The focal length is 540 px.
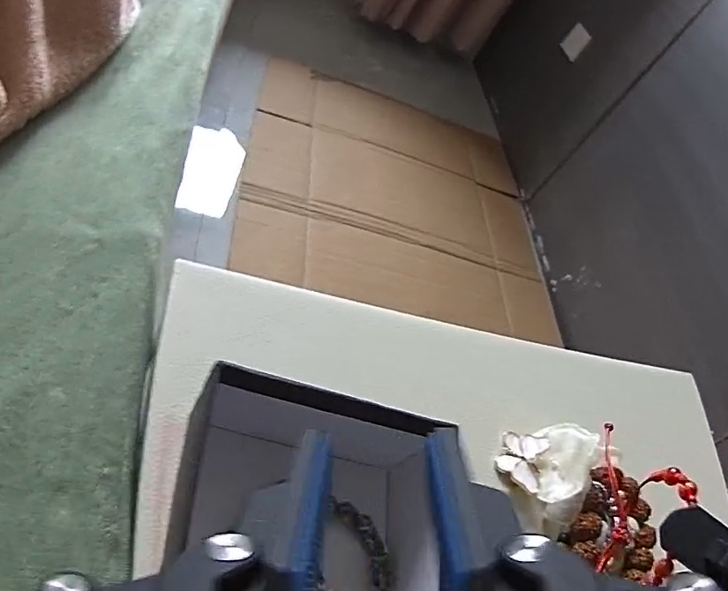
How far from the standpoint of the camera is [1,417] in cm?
18.5

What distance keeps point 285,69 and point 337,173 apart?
35.3cm

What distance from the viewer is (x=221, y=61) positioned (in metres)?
1.126

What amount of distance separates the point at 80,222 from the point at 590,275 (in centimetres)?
99.4

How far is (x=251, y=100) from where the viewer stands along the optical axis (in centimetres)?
108.9

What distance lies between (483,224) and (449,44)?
76.4 centimetres

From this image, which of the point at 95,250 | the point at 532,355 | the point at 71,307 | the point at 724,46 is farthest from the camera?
the point at 724,46

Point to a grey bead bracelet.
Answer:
(361, 558)

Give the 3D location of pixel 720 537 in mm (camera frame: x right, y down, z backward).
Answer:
(119, 81, -140)

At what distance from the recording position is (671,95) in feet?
2.948

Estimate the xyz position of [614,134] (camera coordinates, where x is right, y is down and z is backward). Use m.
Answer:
(0.534, -0.346, -1.038)

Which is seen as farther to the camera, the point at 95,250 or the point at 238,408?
the point at 95,250

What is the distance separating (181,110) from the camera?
13.77 inches

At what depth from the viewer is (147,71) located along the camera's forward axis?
0.349 m

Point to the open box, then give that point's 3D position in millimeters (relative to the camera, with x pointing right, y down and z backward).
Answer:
(229, 422), at (-57, 54, -223)

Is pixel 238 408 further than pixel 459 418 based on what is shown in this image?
No

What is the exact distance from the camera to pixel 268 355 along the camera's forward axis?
0.871ft

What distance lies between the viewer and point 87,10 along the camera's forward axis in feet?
0.957

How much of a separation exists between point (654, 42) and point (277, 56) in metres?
0.878
